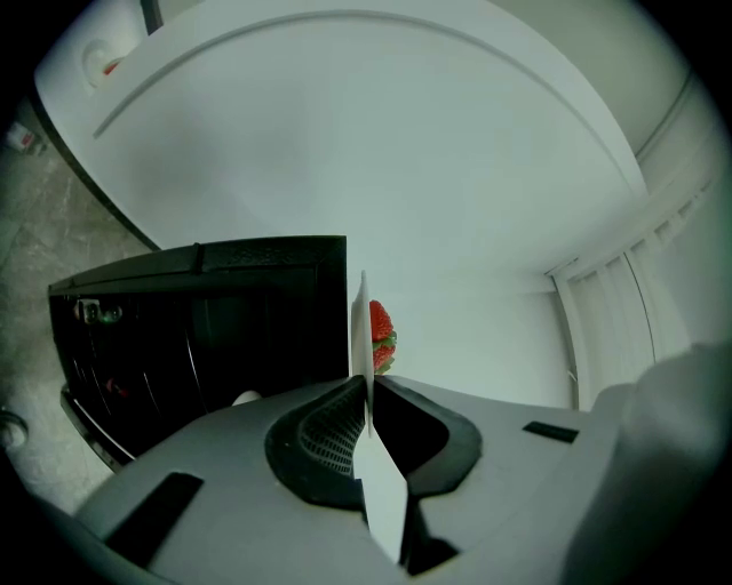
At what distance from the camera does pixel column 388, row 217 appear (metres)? About 0.615m.
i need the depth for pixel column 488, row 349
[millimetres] About 887mm.
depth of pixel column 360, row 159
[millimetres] About 407mm.
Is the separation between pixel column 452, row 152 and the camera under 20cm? No.
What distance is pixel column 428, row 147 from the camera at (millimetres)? About 377mm.
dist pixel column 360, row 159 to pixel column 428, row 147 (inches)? About 7.4in.
